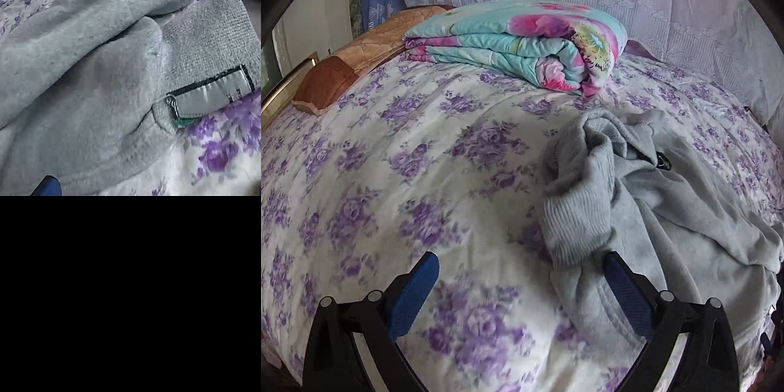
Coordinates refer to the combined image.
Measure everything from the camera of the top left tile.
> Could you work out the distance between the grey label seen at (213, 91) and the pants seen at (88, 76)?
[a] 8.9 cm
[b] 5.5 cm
a
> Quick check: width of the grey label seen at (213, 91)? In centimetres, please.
1.7 cm.
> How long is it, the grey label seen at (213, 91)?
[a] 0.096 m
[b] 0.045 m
b
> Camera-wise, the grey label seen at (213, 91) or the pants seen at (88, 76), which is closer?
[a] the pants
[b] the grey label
b
